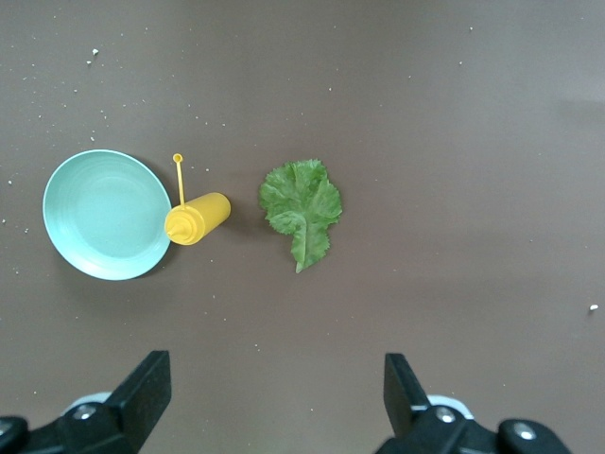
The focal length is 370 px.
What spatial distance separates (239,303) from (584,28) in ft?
2.073

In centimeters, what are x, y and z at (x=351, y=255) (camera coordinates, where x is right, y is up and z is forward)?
(7.2, -4.2, 56.9)

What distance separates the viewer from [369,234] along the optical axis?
1.841 feet

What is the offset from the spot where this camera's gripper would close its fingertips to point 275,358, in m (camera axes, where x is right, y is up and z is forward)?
(-0.038, -0.157, 0.444)

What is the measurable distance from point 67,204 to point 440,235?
22.56 inches

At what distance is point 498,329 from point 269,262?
38.4cm

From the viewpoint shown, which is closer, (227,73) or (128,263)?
(227,73)

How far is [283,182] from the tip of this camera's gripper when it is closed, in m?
0.400

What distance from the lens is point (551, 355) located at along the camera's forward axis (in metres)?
0.592

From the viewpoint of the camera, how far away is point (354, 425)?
628 mm

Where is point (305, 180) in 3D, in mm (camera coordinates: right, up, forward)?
(1, 71, 535)

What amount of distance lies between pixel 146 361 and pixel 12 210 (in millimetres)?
595

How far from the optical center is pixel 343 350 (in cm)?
60.1

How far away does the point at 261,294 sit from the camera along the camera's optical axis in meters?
0.586

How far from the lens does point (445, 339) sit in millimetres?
592

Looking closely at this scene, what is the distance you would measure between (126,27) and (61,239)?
326mm

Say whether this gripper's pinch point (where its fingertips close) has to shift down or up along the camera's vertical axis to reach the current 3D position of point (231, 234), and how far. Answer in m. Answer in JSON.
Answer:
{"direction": "up", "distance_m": 0.051}

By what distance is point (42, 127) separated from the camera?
54.3 centimetres

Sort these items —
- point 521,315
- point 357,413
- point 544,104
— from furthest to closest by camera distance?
1. point 357,413
2. point 521,315
3. point 544,104

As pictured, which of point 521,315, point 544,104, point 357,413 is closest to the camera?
point 544,104

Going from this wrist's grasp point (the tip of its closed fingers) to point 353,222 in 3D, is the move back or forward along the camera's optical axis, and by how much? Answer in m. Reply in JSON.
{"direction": "forward", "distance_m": 0.395}

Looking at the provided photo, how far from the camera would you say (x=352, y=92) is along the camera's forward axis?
20.49 inches

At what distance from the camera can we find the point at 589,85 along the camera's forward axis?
0.509m

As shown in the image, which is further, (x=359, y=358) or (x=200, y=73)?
(x=359, y=358)

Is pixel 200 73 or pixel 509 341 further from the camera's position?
pixel 509 341

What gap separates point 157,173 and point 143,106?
0.099 meters

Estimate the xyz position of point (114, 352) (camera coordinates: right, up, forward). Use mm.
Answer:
(-322, -209, 615)
